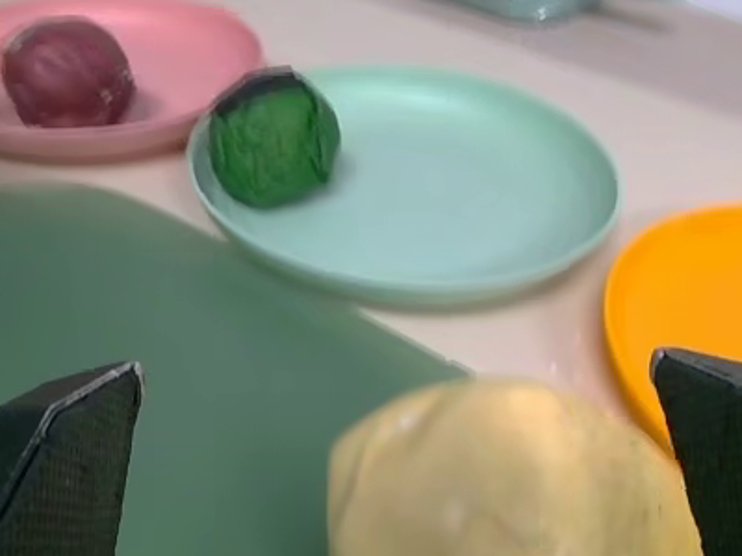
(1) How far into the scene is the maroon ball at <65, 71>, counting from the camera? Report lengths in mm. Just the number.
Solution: 347
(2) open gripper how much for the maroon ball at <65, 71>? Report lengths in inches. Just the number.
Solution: 2.4
